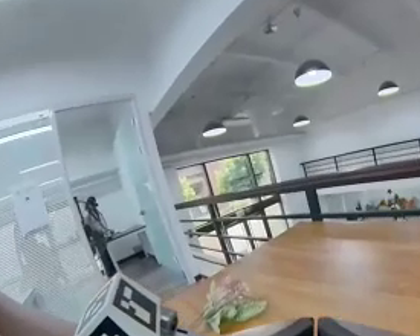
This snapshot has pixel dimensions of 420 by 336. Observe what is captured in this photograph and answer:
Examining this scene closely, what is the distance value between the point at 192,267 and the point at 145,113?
6.156 feet

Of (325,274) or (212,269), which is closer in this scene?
(325,274)

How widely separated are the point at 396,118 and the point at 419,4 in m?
3.078

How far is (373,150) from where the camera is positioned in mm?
5322

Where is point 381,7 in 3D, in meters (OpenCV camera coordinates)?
(2.628, -3.120, 3.069)

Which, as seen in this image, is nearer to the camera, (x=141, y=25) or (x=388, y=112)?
(x=141, y=25)

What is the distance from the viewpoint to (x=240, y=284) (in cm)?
54.0

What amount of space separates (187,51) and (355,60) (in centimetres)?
489.5

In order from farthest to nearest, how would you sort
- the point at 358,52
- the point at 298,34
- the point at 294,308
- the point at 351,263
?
the point at 358,52 > the point at 298,34 > the point at 351,263 > the point at 294,308

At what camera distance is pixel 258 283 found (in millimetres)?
673

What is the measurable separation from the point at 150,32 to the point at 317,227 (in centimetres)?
288.6

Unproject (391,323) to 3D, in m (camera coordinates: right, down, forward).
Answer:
(0.313, 0.294, 0.275)

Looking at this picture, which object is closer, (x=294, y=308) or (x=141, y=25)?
(x=294, y=308)

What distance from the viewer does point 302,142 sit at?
7.394m

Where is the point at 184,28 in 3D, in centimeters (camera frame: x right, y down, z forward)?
(-29.4, -118.1, 202.3)

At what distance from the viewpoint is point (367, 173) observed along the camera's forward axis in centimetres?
88.2

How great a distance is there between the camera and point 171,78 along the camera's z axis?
2.298m

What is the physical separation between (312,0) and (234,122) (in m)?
3.053

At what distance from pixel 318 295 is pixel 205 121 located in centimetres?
568.7

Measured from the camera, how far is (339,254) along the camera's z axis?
2.072 feet

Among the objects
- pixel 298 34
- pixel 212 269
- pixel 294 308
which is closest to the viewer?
pixel 294 308

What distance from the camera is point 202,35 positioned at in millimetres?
1748

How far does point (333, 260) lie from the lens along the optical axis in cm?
61.3
